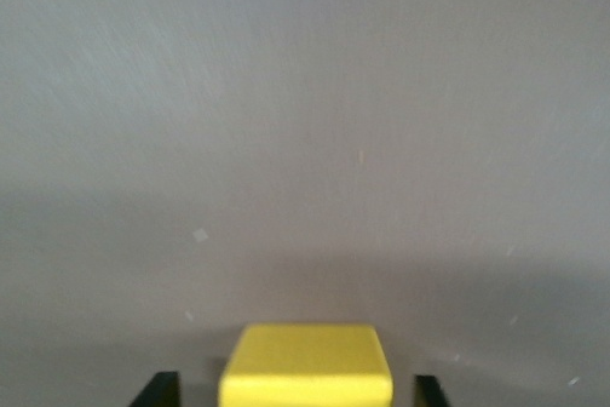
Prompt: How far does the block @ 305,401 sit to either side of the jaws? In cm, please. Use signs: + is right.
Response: 0.3

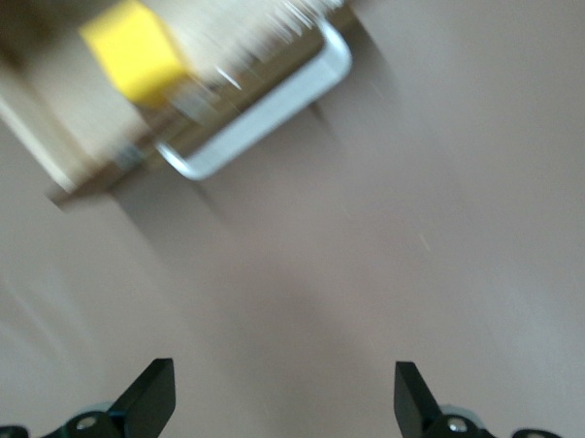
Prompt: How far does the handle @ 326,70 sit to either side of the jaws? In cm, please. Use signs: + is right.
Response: 2.3

